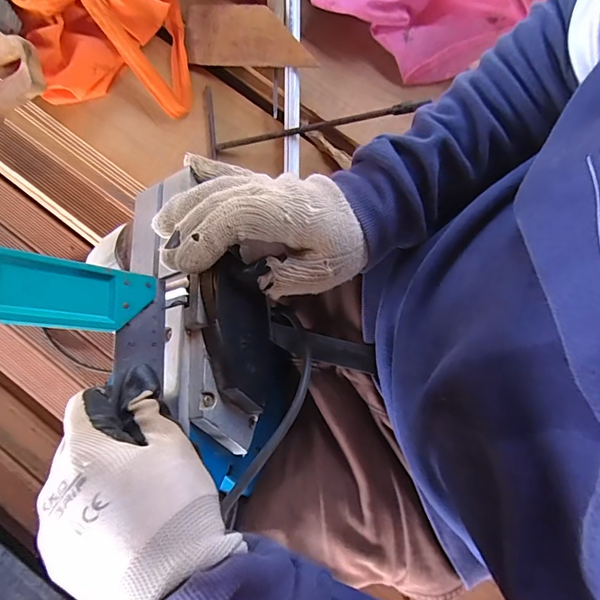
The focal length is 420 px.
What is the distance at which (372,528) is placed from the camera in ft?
1.116

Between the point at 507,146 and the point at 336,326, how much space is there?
0.194 m

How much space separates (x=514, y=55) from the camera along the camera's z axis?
1.036ft

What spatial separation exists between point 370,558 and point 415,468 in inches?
3.27

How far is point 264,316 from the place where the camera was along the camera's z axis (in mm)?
314

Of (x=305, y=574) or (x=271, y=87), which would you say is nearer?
(x=305, y=574)

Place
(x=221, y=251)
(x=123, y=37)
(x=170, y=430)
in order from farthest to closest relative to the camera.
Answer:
(x=123, y=37)
(x=221, y=251)
(x=170, y=430)

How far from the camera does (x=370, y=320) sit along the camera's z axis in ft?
1.225

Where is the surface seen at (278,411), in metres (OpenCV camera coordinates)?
(-0.022, 0.106, 0.401)

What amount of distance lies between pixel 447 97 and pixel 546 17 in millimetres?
79

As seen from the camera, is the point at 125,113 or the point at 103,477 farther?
the point at 125,113

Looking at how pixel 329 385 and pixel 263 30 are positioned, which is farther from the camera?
pixel 263 30

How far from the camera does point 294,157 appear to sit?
554mm

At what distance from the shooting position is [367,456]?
356 millimetres

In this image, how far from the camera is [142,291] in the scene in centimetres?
28.0

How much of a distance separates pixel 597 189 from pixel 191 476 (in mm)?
245

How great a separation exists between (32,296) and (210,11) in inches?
20.74

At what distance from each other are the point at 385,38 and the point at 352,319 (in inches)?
16.79

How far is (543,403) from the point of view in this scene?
0.242 m

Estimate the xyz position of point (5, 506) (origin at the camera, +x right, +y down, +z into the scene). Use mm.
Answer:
(-539, 376, 757)

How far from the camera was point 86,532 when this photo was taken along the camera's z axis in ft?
0.631

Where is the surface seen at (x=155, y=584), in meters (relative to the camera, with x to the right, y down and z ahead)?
(-0.062, 0.122, 0.182)

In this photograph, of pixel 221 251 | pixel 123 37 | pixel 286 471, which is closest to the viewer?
pixel 221 251
